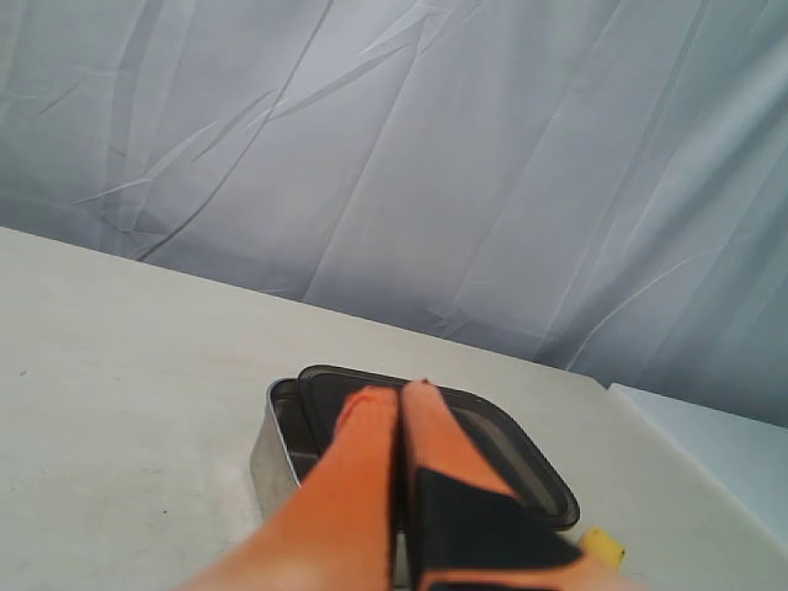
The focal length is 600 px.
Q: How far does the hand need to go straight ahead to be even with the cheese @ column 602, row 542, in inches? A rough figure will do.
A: ~11 inches
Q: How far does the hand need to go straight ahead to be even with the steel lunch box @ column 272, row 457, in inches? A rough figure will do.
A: ~9 inches
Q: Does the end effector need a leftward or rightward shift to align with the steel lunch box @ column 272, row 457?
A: left
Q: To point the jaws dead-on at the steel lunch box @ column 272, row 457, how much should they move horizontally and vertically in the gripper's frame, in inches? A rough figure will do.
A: 3 inches to the left; 7 inches down
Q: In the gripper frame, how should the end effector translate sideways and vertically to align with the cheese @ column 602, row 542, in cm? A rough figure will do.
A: 17 centimetres to the right; 31 centimetres down
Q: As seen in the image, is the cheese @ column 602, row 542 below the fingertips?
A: yes
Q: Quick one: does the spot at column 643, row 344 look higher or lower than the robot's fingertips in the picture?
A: higher
